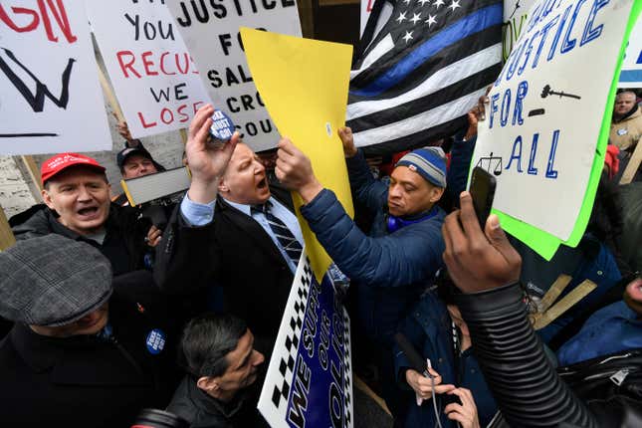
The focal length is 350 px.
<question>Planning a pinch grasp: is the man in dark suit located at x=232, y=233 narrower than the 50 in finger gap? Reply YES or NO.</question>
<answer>YES</answer>
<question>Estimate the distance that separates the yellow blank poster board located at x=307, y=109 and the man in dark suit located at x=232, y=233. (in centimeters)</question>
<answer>51.6 cm</answer>
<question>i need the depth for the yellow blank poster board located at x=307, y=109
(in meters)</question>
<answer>0.927 m</answer>
